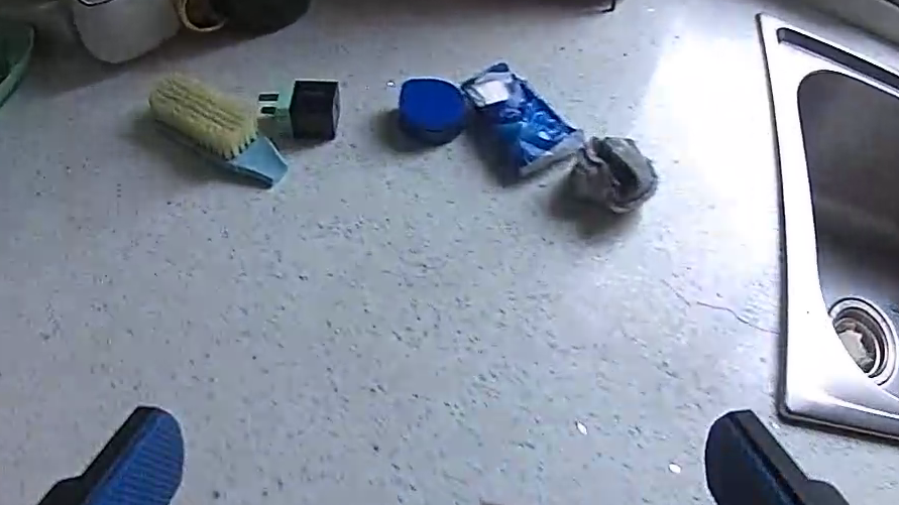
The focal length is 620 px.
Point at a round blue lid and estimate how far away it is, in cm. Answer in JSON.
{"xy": [431, 109], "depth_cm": 35.7}
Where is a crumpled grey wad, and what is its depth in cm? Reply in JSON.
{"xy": [614, 171], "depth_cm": 33.3}
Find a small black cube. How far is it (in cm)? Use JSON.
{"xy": [312, 109], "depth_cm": 35.0}
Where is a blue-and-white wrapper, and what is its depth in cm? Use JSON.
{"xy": [519, 121], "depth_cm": 35.8}
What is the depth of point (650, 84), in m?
0.42
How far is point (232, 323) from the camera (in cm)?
29.1
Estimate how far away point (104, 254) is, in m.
0.31
